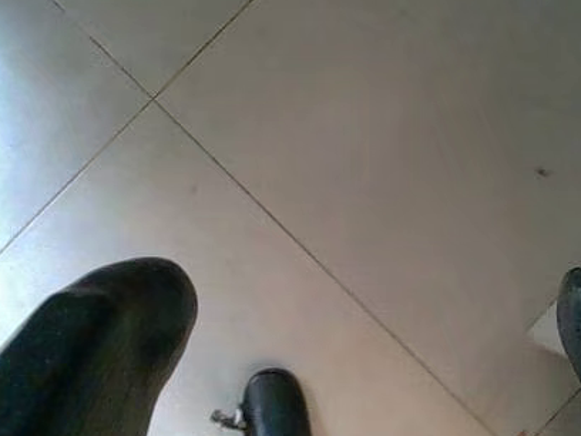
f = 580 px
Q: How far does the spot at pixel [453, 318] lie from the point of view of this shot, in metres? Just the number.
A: 0.637
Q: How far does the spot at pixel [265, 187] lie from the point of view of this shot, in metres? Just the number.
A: 0.664
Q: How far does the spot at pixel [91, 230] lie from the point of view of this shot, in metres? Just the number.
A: 0.674
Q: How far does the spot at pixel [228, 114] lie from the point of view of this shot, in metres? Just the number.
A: 0.675
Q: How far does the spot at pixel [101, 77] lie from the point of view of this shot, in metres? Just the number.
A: 0.691
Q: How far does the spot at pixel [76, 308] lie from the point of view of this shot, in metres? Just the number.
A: 0.071
